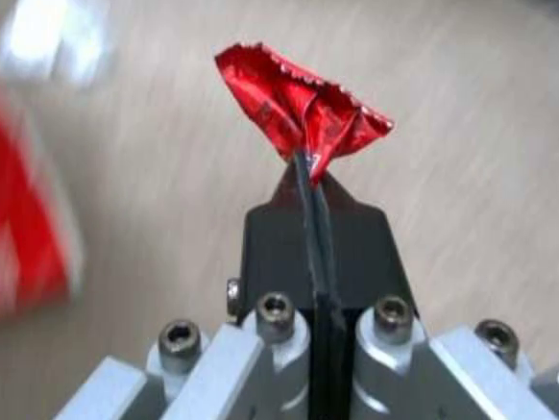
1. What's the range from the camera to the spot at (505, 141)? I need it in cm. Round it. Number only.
40
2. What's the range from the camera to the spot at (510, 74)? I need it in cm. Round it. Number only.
50
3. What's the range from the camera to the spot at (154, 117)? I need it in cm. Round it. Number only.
37
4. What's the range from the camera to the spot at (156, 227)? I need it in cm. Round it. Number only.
31
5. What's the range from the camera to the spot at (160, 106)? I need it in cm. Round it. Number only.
38
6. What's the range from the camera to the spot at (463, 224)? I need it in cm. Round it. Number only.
33
